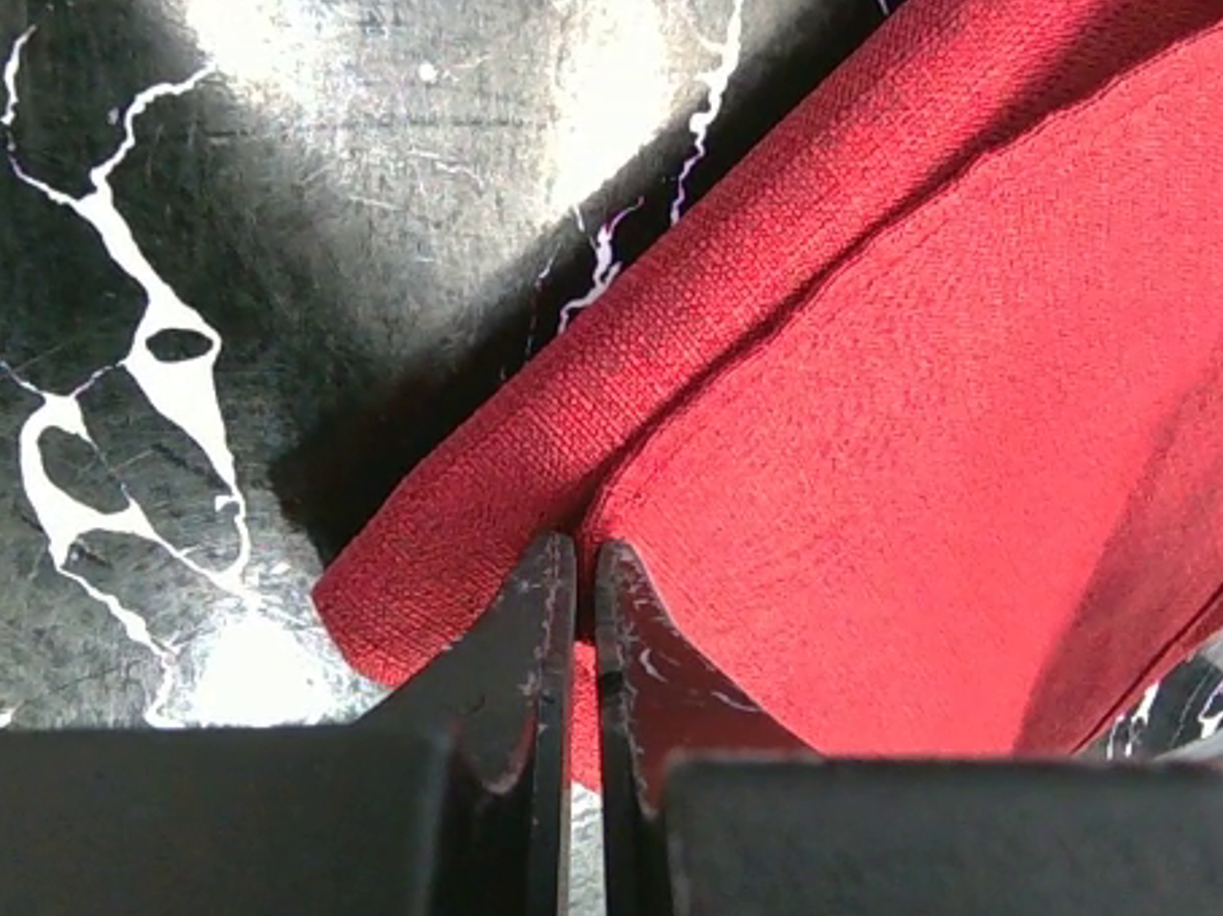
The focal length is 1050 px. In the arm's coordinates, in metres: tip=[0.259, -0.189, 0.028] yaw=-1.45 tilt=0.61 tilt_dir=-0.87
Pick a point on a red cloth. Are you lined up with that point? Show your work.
Red cloth: pixel (1000, 375)
Where the gripper would land if lowered vertically: (536, 497)
Gap right in the image ≈ 0.082 m
Gap up in the image ≈ 0.007 m
Image right, in the arm's axes = (cos(yaw), sin(yaw)) = (cos(-1.45), sin(-1.45)) = (0.121, -0.993)
Image up, in the arm's axes = (-sin(yaw), cos(yaw)) = (0.993, 0.121)
Move = gap right * image right + gap up * image up = 0.082 * (0.121, -0.993) + 0.007 * (0.993, 0.121) = (0.017, -0.081) m
New position = tip + move = (0.259, -0.189) + (0.017, -0.081) = (0.276, -0.270) m
Distance to move = sqrt(0.017^2 + (-0.081)^2) = 0.083 m
Lined up (within 0.02 m)? 0.083 >= 0.02, so no
